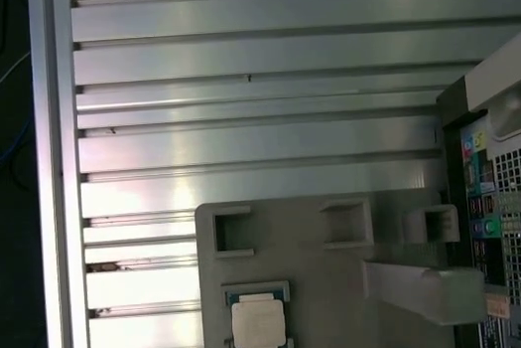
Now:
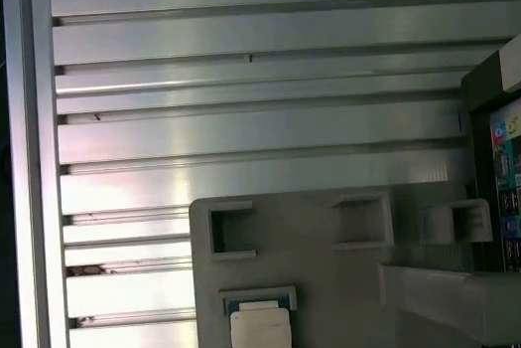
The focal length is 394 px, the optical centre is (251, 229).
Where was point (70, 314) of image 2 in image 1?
[90, 306]
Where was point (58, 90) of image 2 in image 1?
[78, 108]
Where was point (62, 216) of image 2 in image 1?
[82, 219]
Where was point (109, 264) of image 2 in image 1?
[124, 262]
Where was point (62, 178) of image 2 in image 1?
[82, 185]
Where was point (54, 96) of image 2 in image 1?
[75, 113]
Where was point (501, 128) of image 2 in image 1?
[470, 142]
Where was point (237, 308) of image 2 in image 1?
[238, 300]
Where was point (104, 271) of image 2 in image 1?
[119, 268]
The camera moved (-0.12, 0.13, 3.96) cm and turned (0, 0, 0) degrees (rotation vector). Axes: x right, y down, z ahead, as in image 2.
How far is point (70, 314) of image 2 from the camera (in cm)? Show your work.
Match in image 1: (90, 306)
Lens distortion: small
With the camera's turn undone = (90, 306) rotated by (0, 0, 0) degrees = (90, 306)
Disparity in x = 90 − 70 = 20 px
Pixels from centre = 90 − 251 = -161 px
Depth = (focal length × move right − pixels from centre × move ahead) / disparity = (394 × (-0.12) − (-161) × 3.96) / 20 = (-47.28 − (-637.56)) / 20 = 590.28 / 20 = 29.5 cm
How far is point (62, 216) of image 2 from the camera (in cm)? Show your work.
Match in image 1: (82, 219)
Lens distortion: small
With the camera's turn undone = (82, 219) rotated by (0, 0, 0) degrees = (82, 219)
Disparity in x = 82 − 62 = 20 px
Pixels from centre = 82 − 251 = -169 px
Depth = (focal length × move right − pixels from centre × move ahead) / disparity = (394 × (-0.12) − (-169) × 3.96) / 20 = (-47.28 − (-669.24)) / 20 = 621.96 / 20 = 31.1 cm
